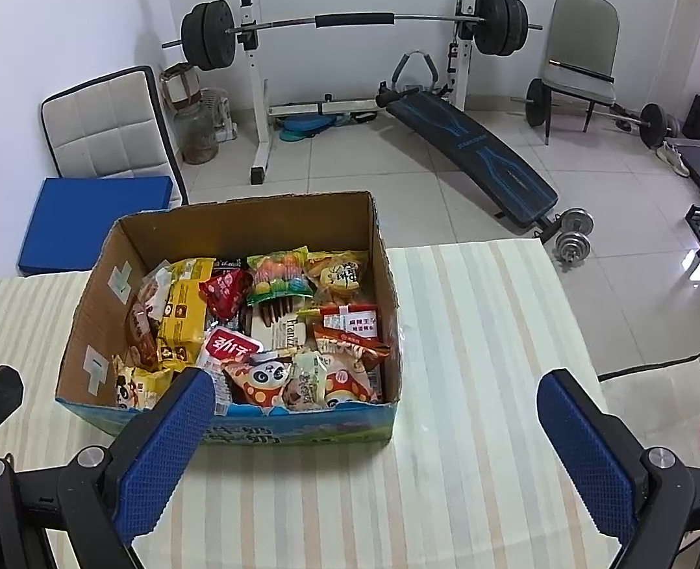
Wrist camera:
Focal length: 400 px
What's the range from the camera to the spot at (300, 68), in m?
1.828

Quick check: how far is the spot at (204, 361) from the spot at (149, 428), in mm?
346

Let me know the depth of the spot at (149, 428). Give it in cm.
8.6

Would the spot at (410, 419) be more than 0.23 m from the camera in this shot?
yes

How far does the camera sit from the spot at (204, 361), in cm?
41.1

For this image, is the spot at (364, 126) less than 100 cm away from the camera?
no

